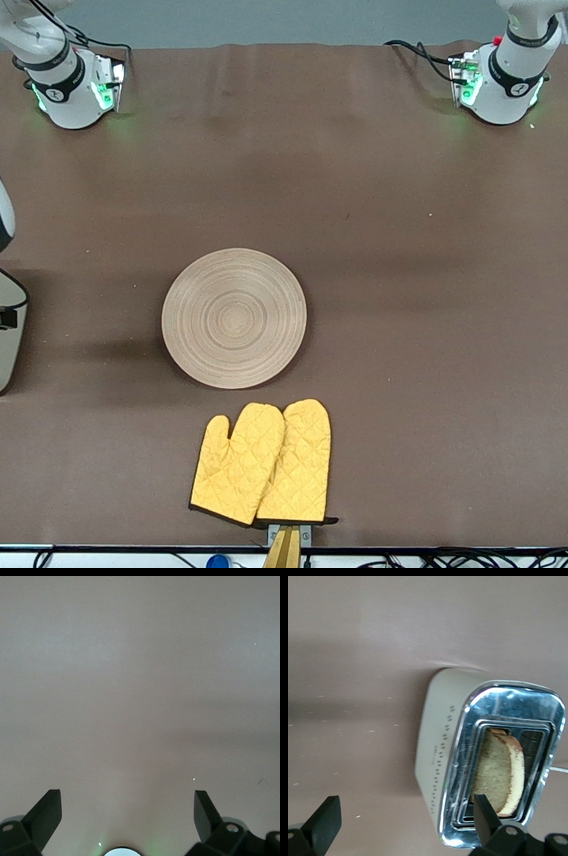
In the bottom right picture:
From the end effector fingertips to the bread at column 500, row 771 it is 14.3 centimetres.
